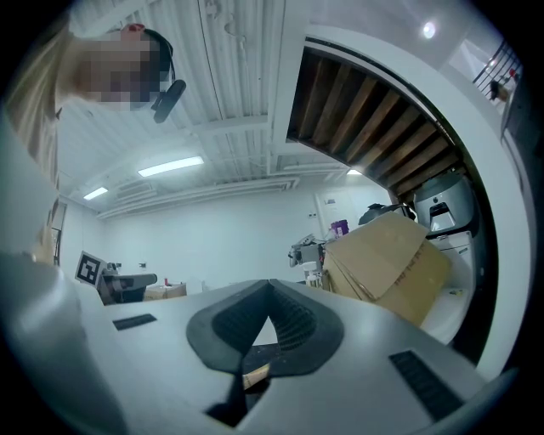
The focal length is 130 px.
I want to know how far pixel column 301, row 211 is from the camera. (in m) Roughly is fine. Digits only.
3.10
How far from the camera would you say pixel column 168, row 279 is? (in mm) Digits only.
2410
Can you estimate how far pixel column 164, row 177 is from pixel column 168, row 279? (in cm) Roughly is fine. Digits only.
240
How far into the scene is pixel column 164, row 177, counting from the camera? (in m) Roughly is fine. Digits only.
2.38
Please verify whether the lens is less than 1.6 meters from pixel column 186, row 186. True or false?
false
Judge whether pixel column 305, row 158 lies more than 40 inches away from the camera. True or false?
true
